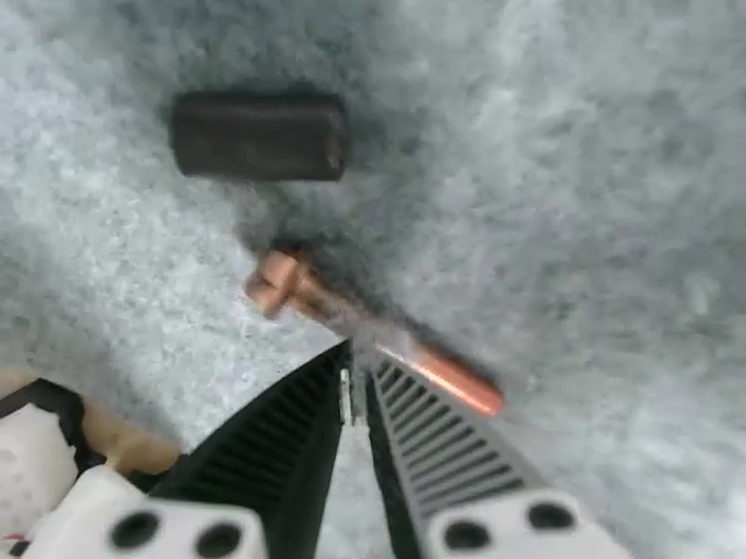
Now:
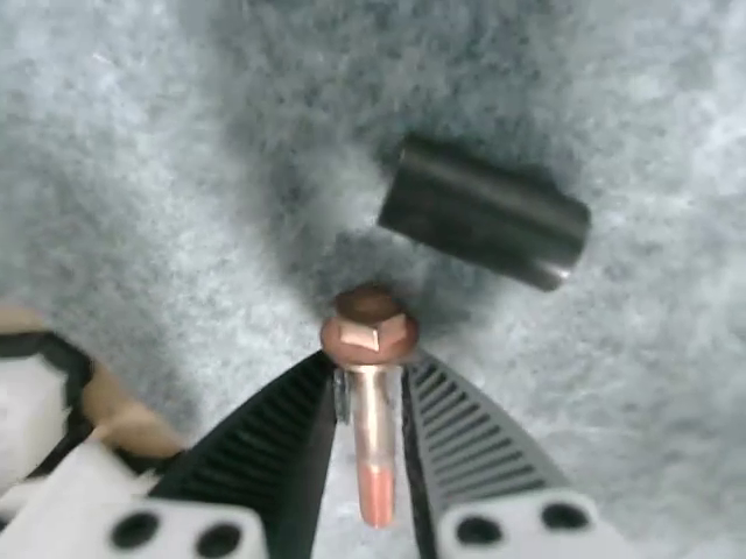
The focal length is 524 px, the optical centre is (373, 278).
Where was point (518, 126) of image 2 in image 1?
[271, 56]
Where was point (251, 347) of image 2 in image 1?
[177, 330]
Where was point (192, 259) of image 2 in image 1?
[101, 269]
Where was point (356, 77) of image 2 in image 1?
[139, 70]
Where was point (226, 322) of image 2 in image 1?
[149, 314]
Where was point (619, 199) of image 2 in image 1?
[377, 80]
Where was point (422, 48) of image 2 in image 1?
[172, 26]
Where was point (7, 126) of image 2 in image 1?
out of view
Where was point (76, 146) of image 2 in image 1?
out of view
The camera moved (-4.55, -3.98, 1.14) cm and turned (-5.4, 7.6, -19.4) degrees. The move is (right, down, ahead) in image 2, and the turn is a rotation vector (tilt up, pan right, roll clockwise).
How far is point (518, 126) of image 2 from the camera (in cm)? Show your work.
Match in image 1: (271, 56)
Lens distortion: small
Without the rotation = (271, 56) rotated by (5.4, -7.6, 19.4) degrees = (287, -46)
Parallax in x = 287 − 518 = -231 px
Pixels from centre = 287 − 373 = -86 px
Depth = (focal length × move right − pixels from centre × move ahead) ÷ parallax = (524 × (-4.55) − (-86) × 1.14) ÷ (-231) = (-2384.2 − (-98.04)) ÷ (-231) = -2286.16 ÷ (-231) = 9.9 cm
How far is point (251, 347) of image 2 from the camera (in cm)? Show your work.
Match in image 1: (177, 330)
Lens distortion: small
Without the rotation = (177, 330) rotated by (5.4, -7.6, 19.4) degrees = (96, 199)
Parallax in x = 96 − 251 = -155 px
Pixels from centre = 96 − 373 = -277 px
Depth = (focal length × move right − pixels from centre × move ahead) ÷ parallax = (524 × (-4.55) − (-277) × 1.14) ÷ (-155) = (-2384.2 − (-315.78)) ÷ (-155) = -2068.42 ÷ (-155) = 13.3 cm
